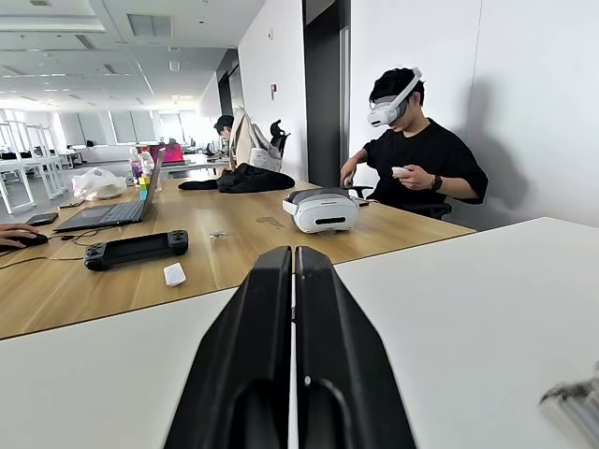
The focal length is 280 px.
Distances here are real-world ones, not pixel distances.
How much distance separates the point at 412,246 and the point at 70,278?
2.287ft

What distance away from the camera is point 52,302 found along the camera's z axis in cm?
46.7

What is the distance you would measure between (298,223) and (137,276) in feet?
1.19

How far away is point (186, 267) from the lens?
57.3 centimetres

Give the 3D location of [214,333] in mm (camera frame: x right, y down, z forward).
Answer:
(-19, 20, 62)

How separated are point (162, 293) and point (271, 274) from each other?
1.559ft

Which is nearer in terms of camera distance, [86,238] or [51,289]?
[51,289]

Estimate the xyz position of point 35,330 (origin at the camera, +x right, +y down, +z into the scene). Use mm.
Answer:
(-382, 128, 400)

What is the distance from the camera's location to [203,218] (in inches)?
35.24

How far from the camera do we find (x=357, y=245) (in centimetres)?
63.7

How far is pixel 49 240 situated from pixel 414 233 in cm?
95.9

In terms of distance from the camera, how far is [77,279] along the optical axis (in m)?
0.54

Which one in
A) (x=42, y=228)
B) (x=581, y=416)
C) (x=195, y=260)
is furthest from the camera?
(x=42, y=228)

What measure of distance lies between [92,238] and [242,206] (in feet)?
1.47

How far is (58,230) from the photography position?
820 millimetres

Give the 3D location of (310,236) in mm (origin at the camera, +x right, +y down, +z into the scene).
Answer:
(17, -12, 707)

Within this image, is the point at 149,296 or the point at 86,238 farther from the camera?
the point at 86,238

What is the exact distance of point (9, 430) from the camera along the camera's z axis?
0.830ft

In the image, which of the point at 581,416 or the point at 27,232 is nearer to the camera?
the point at 581,416

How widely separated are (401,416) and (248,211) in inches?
36.57

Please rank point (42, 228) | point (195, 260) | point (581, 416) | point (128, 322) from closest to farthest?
point (581, 416) < point (128, 322) < point (195, 260) < point (42, 228)

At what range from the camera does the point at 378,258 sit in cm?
56.1

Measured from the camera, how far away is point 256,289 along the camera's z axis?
6.9 cm
